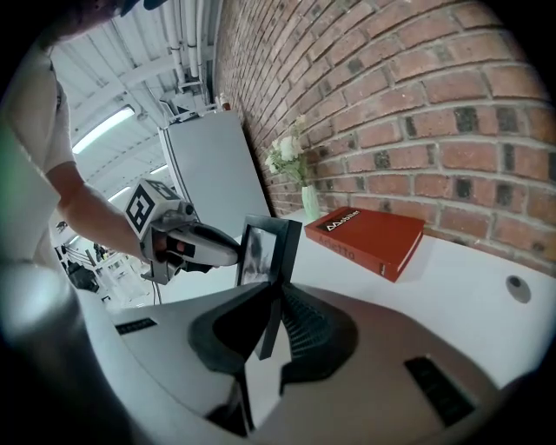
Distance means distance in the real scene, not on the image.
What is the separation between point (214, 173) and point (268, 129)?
43.9cm

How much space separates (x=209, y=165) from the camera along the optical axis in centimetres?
76.3

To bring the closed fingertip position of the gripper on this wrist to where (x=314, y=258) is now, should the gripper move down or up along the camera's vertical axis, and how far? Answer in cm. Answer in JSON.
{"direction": "down", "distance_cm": 3.5}

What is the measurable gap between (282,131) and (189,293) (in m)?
0.704

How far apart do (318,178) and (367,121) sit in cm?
26.7

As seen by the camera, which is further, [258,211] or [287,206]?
[258,211]

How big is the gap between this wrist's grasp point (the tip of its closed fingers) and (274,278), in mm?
6

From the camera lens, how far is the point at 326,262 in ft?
0.844

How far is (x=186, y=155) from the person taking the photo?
689 millimetres

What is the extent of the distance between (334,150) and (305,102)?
20.2 centimetres

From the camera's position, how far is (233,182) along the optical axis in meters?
0.845

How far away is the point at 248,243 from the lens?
0.159m

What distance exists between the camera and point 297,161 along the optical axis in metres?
0.420

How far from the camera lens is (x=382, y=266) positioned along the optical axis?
16.8cm

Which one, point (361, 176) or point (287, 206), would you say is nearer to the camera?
point (361, 176)

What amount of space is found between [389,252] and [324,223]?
0.604 feet

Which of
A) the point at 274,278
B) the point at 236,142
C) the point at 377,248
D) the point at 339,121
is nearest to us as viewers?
the point at 274,278

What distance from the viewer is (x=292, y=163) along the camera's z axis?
16.78 inches

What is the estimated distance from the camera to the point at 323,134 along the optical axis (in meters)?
0.363

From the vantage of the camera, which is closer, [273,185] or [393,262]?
[393,262]

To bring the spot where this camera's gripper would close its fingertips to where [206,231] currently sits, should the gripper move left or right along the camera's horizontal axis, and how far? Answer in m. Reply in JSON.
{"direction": "left", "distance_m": 0.118}

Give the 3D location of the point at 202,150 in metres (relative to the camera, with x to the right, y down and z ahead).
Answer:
(-0.492, -0.446, 0.726)

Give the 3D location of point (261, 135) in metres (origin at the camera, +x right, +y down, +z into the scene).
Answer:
(-0.105, -0.524, 0.731)

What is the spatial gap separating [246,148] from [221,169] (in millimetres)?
229

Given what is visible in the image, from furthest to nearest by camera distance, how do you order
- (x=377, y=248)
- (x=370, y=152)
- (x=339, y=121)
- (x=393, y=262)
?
(x=339, y=121) → (x=370, y=152) → (x=377, y=248) → (x=393, y=262)

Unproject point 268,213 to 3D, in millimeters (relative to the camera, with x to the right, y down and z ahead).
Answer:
(-76, -48, 997)

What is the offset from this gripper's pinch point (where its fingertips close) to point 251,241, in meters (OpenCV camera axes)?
(-0.025, -0.028, 0.046)
